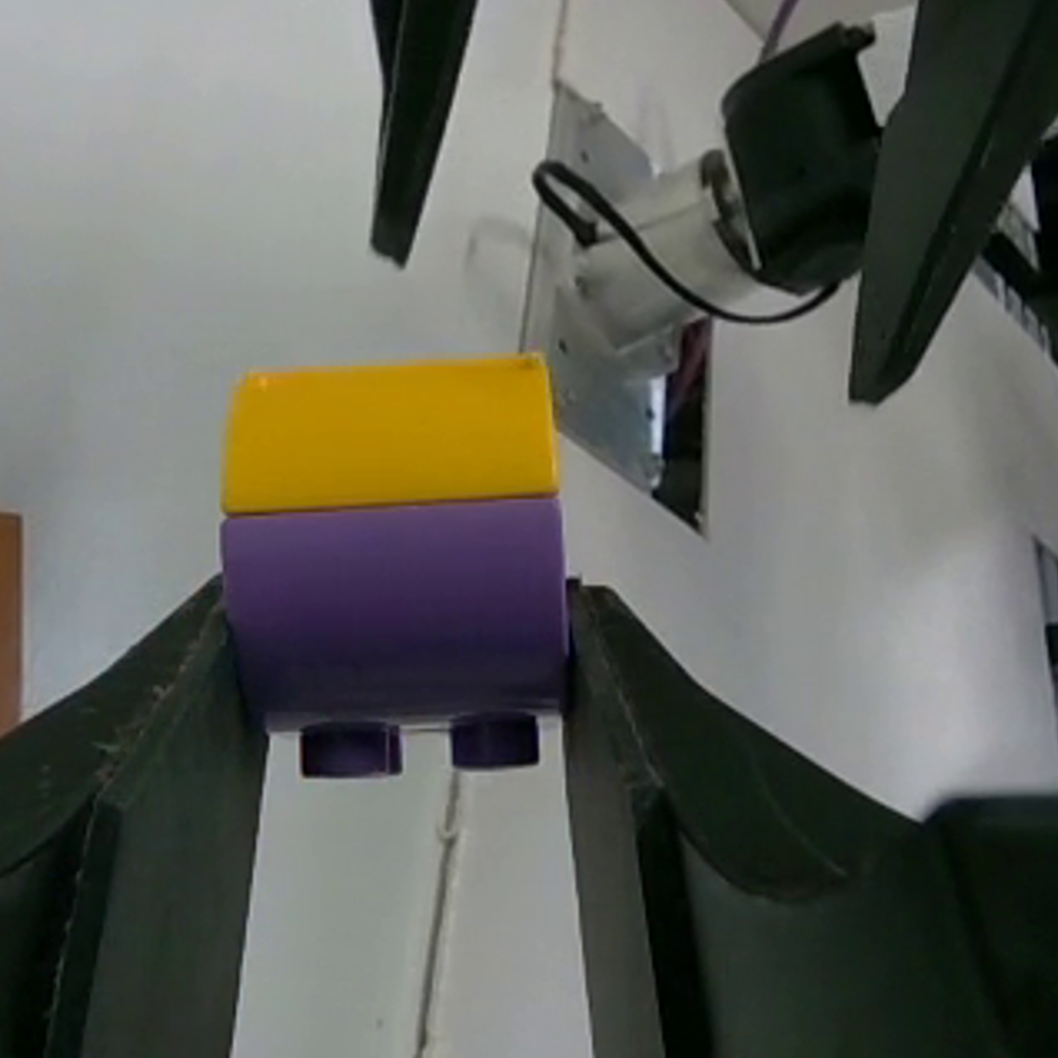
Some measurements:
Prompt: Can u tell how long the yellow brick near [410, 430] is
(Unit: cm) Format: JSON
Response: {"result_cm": 3.1}

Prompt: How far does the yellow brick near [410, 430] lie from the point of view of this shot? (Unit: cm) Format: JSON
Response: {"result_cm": 12.2}

